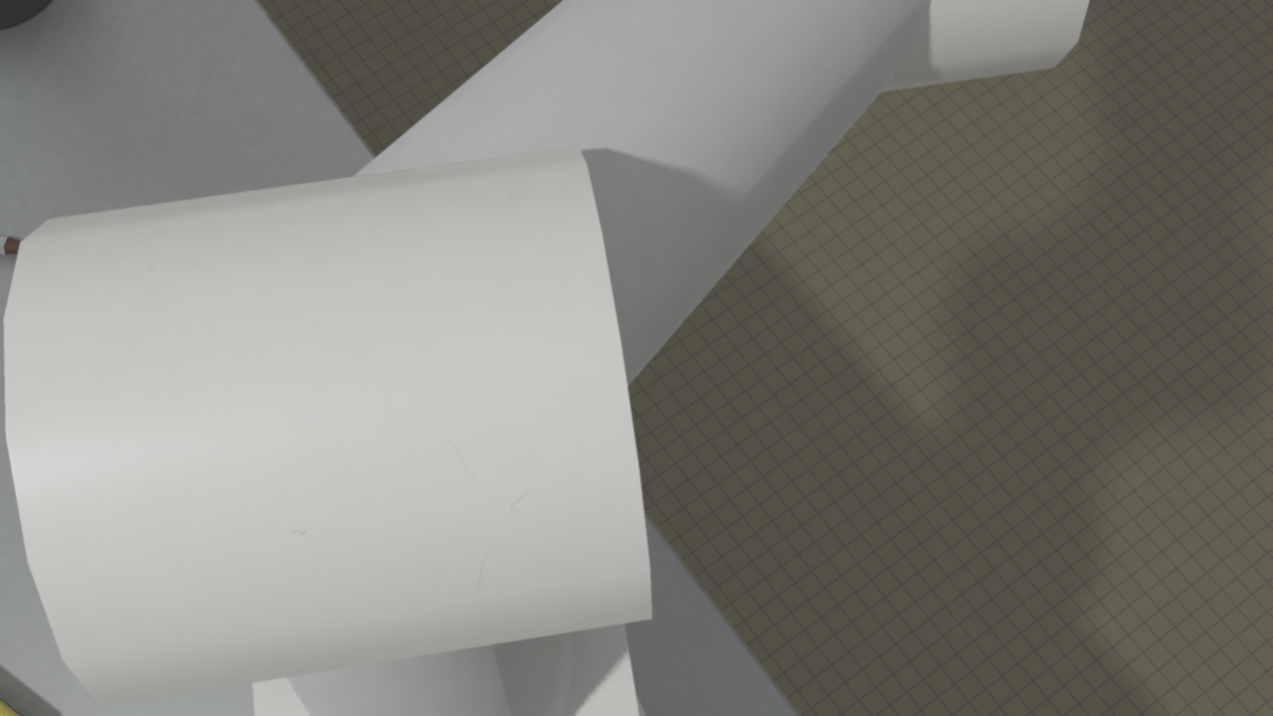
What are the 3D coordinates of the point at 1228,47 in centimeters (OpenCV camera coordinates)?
(62.7, -32.9, 168.4)

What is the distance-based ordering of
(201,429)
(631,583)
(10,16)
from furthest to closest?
1. (10,16)
2. (631,583)
3. (201,429)

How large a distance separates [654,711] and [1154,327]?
1.002 m

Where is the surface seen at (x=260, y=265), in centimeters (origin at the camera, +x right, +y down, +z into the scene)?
(-7.3, -1.8, 30.9)

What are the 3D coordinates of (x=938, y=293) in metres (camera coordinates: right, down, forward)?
(0.298, -0.063, 1.572)

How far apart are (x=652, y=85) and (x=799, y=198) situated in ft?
4.093

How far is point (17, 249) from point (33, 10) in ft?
0.466

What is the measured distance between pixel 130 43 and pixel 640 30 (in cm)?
53.5

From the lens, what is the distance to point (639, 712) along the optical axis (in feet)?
2.230

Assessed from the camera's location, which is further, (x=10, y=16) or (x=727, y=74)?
(x=10, y=16)

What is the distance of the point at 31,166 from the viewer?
815 mm

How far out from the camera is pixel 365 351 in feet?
0.986

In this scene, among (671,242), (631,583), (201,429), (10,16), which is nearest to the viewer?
(201,429)

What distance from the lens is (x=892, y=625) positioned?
144.6 centimetres

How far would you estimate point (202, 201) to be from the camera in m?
0.340

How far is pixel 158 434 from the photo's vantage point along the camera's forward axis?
0.296m

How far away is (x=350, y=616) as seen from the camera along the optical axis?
0.311m

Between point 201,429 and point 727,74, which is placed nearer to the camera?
point 201,429

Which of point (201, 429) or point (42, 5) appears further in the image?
point (42, 5)

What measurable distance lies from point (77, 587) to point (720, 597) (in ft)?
3.879

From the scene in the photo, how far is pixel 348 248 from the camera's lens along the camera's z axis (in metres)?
0.312

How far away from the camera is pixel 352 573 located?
0.306m

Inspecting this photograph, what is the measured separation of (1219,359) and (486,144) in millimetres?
1337
